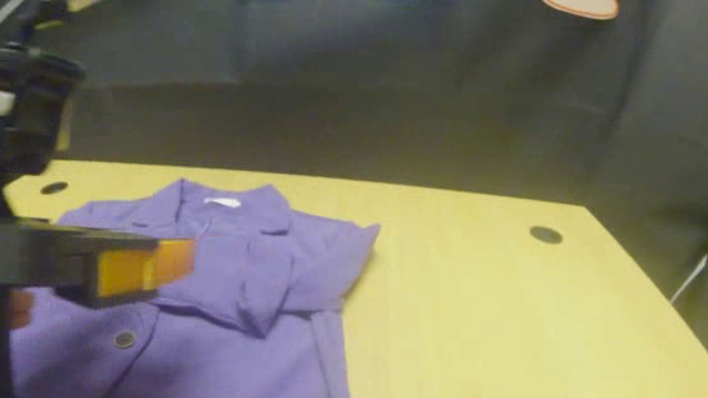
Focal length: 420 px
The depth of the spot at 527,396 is 278 mm.
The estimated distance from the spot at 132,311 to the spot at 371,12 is 552 mm.
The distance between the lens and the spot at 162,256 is 220 mm.
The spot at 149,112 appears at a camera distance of 680 mm.
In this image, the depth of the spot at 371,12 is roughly 574 mm.
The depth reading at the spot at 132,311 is 323 mm.
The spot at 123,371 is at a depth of 258 mm.
